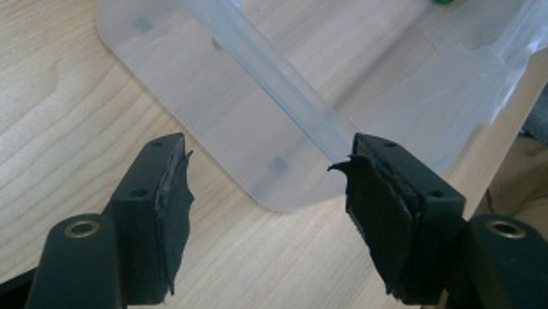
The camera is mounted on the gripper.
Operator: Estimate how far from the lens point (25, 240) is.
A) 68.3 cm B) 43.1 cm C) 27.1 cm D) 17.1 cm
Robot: D
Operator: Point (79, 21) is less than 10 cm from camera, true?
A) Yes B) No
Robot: B
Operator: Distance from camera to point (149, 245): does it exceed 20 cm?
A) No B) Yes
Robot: A
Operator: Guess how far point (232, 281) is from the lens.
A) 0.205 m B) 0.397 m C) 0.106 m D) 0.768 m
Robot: A
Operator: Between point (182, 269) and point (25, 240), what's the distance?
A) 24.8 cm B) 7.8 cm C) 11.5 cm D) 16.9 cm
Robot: B
